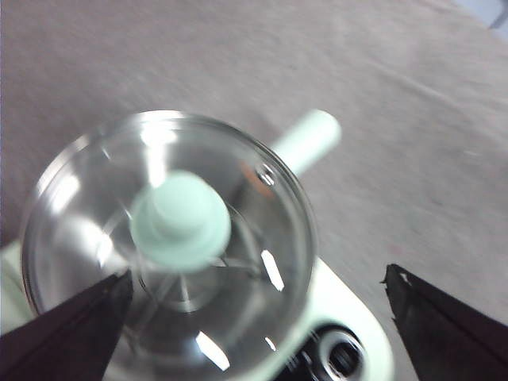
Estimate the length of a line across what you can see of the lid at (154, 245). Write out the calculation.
True span ≈ 15.6 cm
Edges: (23, 245), (313, 245)
Apparent span = 313 - 23 = 290 px
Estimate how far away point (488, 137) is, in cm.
49.0
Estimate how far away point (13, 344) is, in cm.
7.8
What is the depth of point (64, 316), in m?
0.090
